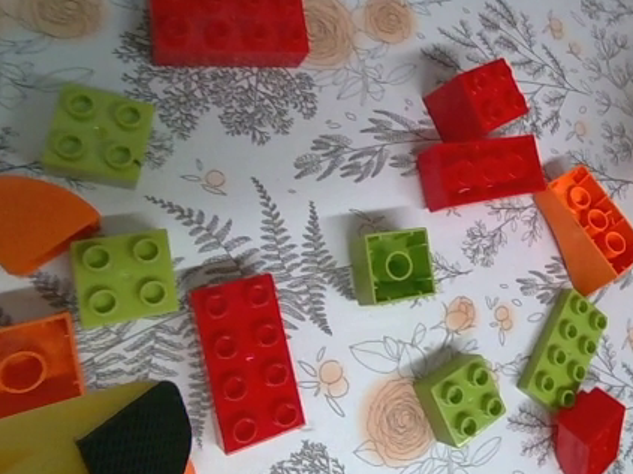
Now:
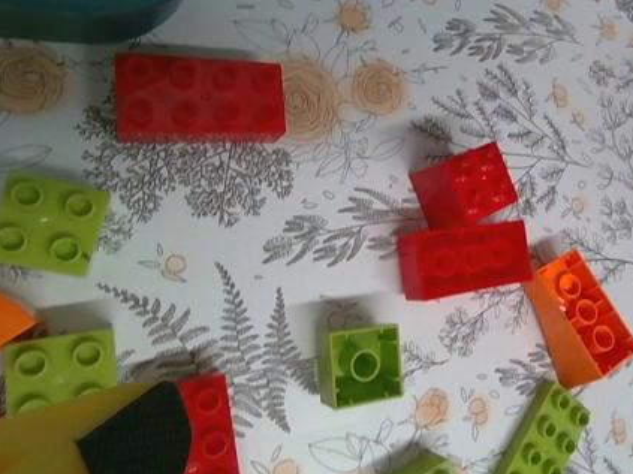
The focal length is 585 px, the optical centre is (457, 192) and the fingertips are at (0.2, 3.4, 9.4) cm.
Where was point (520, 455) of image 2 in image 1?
[545, 356]
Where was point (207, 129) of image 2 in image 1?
[237, 49]
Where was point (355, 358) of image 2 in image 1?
[389, 258]
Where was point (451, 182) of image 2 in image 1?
[466, 94]
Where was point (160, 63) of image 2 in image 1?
out of view
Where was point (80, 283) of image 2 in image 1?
[129, 194]
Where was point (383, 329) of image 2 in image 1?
[413, 232]
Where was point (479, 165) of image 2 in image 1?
[490, 78]
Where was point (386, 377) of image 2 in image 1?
[418, 279]
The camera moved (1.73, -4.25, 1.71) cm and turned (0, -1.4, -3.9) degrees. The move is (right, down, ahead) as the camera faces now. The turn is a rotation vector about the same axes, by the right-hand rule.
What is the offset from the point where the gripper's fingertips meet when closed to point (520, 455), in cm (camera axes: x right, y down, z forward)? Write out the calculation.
Match in image 1: (545, 356)
Lens distortion: small
With the camera's turn undone = (545, 356) rotated by (0, 1.4, 3.9) degrees = (548, 363)
Shift in y = 363 − 455 = -92 px
Pixels from centre = 363 − 192 = 171 px
Depth = (focal length × move down − pixels from centre × move ahead) / shift = (585 × (-4.25) − 171 × 1.71) / (-92) = (-2486.25 − 292.41) / (-92) = -2778.66 / (-92) = 30.2 cm
Right of the camera = (x − centre x) × depth / focal length = (520 − 457) × 30.2 / 585 = 3.3 cm
Down from the camera = (y − centre y) × depth / focal length = (455 − 192) × 30.2 / 585 = 13.6 cm
From the fingertips = (right, down, depth) − fingertips = (3.3, 13.6, 30.2) − (0.2, 3.4, 9.4) = (3.1, 10.2, 20.8) cm
Between the fingers? no
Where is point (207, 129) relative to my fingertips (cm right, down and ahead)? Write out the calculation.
Match in image 1: (237, 49)
Lens distortion: small
With the camera's turn undone = (237, 49) rotated by (0, 1.4, 3.9) degrees = (263, 36)
Shift in y = 36 − 129 = -93 px
Pixels from centre = 36 − 192 = -156 px
Depth = (focal length × move down − pixels from centre × move ahead) / shift = (585 × (-4.25) − (-156) × 1.71) / (-93) = (-2486.25 − (-266.76)) / (-93) = -2219.49 / (-93) = 23.9 cm
Right of the camera = (x − centre x) × depth / focal length = (207 − 457) × 23.9 / 585 = -10.2 cm
Down from the camera = (y − centre y) × depth / focal length = (129 − 192) × 23.9 / 585 = -2.6 cm
From the fingertips = (right, down, depth) − fingertips = (-10.2, -2.6, 23.9) − (0.2, 3.4, 9.4) = (-10.4, -6.0, 14.5) cm
Between the fingers? no
